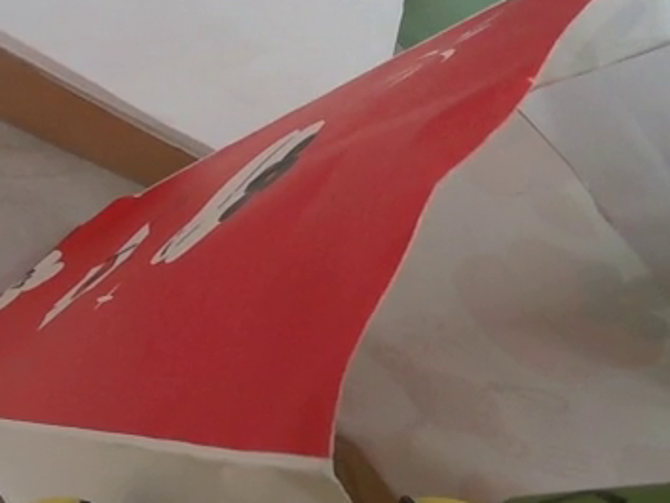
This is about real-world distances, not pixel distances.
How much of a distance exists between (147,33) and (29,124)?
0.066 metres

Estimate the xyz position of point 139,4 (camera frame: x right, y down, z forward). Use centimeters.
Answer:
(-7.8, -9.8, 29.0)

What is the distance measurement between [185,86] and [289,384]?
23.8 cm

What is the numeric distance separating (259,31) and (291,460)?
11.08 inches

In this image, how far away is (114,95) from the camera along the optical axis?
0.276m

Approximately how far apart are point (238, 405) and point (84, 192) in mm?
264

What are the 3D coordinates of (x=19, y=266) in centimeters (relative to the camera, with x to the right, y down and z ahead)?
(-13.2, 0.6, 30.0)

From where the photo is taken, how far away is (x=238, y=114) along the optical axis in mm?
311

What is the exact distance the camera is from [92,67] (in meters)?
0.272

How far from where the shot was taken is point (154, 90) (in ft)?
0.942

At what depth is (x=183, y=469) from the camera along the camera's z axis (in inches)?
3.45

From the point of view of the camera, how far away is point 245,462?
0.077m

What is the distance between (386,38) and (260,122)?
94mm

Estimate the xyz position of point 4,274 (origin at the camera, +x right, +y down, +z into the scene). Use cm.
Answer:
(-13.7, 0.9, 29.5)

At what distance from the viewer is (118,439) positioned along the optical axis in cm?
9.8

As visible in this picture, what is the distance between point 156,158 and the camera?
31.0 centimetres

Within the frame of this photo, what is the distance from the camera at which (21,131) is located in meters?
0.311

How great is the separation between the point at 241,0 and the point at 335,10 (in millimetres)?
53
